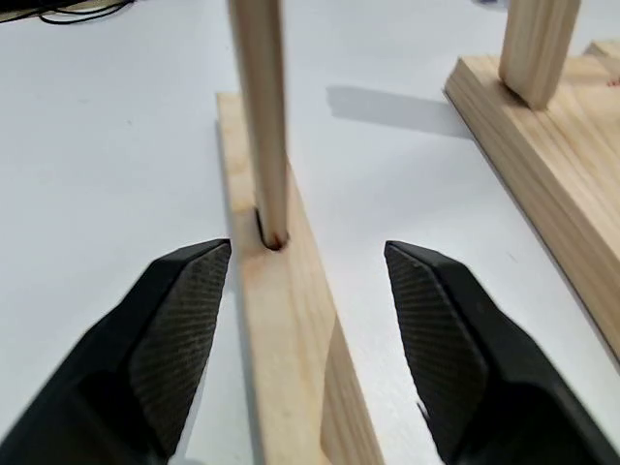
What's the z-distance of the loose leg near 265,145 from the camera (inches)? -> about 3.4 inches
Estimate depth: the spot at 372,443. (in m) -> about 0.089 metres
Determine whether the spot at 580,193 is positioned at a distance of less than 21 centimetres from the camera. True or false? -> true
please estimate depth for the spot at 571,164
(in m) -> about 0.150 metres
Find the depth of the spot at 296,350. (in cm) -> about 10.3 centimetres
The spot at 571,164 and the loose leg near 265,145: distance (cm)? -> about 16.1 centimetres
